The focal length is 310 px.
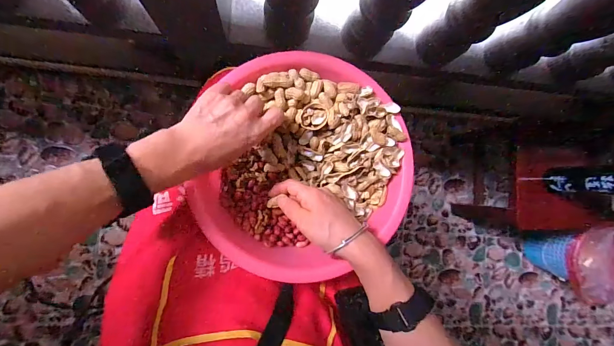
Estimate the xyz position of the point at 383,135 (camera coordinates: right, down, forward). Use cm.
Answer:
(9.1, -4.5, 37.2)

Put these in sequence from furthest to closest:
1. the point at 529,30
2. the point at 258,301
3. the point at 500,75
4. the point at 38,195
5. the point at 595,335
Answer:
the point at 595,335
the point at 500,75
the point at 529,30
the point at 258,301
the point at 38,195

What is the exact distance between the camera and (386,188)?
0.391m

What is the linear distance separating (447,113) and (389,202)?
0.760m

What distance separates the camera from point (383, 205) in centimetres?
39.1

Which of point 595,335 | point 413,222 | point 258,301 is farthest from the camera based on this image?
point 595,335

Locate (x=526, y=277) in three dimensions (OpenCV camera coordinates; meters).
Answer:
(0.797, 0.380, 1.127)

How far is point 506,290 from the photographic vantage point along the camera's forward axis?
1.109 meters

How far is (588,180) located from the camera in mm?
677

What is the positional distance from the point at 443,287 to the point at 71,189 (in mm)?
1122

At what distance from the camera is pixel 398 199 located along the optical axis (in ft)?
1.242

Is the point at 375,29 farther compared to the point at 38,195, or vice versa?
the point at 375,29

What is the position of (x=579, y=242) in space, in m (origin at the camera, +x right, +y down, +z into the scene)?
(0.777, 0.198, 0.882)

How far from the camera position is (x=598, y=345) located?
48.82 inches

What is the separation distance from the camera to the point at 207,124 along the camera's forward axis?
0.300 meters

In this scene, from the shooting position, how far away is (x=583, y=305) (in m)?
1.152

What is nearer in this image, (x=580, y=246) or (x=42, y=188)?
(x=42, y=188)

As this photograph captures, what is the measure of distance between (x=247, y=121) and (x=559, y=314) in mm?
1471

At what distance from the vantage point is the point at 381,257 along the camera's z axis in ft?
1.068

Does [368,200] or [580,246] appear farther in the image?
[580,246]

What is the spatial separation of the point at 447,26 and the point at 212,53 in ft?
1.797

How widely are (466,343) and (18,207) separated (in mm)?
1266

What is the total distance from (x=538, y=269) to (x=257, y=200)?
3.880ft
